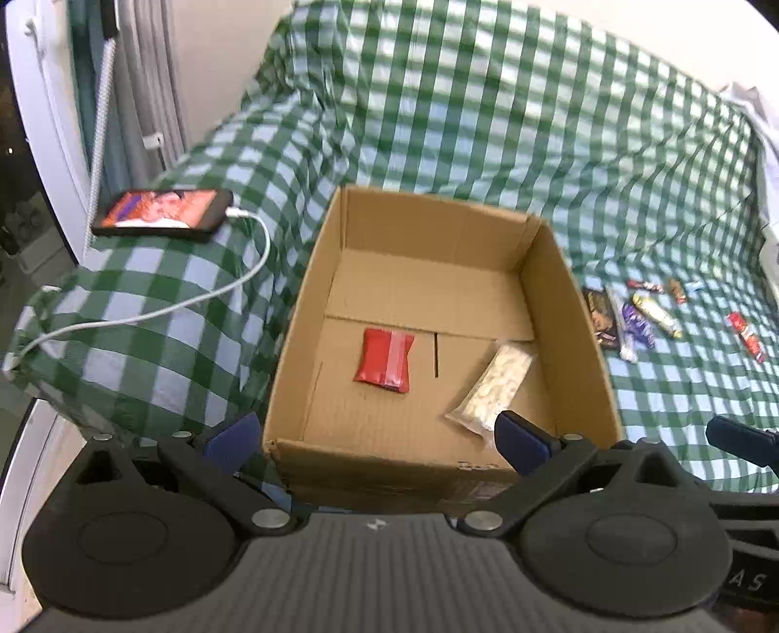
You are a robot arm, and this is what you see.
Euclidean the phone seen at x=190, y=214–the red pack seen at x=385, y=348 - 247 mm
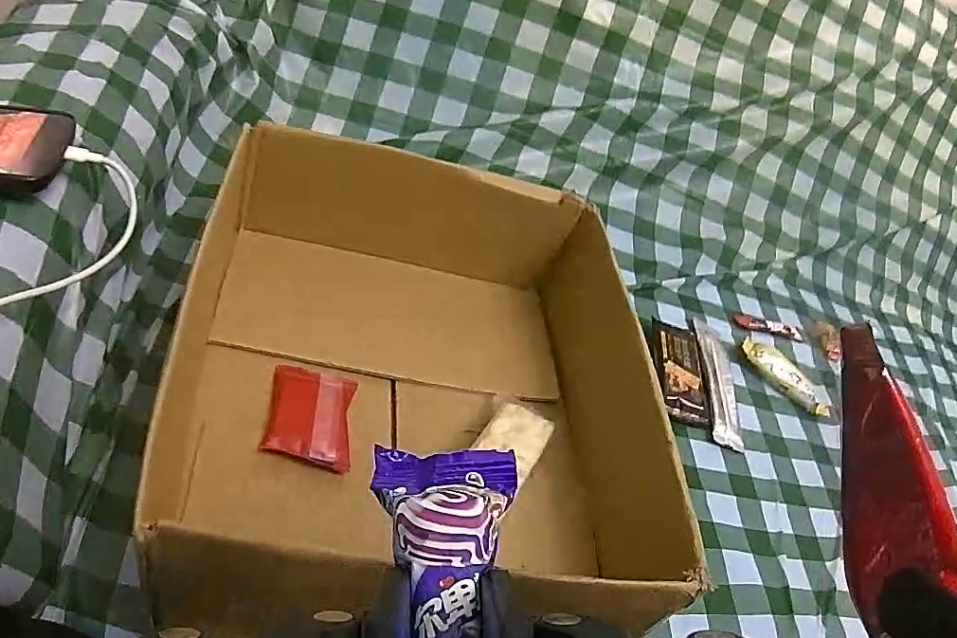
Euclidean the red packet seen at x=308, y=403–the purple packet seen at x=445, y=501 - 306 mm
